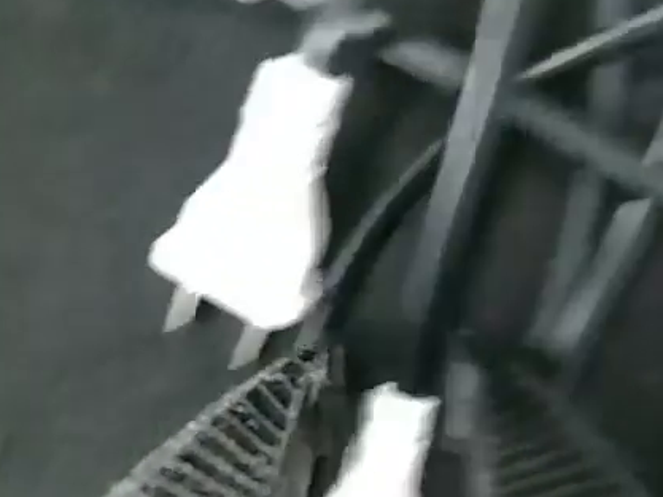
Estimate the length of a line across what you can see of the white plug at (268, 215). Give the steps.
Real size ≈ 3.8 cm
Opposite edges: (216, 303), (349, 81)
Size in the image = √((349 - 216)² + (303 - 81)²) = 259 px
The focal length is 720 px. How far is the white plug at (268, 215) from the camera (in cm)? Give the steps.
Depth = focal length · real size / size in the image = 720 · 3.8 / 259 = 10.6 cm
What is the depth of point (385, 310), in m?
0.12
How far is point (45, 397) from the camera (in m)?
0.13
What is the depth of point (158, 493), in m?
0.09
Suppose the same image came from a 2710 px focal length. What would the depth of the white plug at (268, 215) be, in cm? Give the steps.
Depth = focal length · real size / size in the image = 2710 · 3.8 / 259 = 39.8 cm
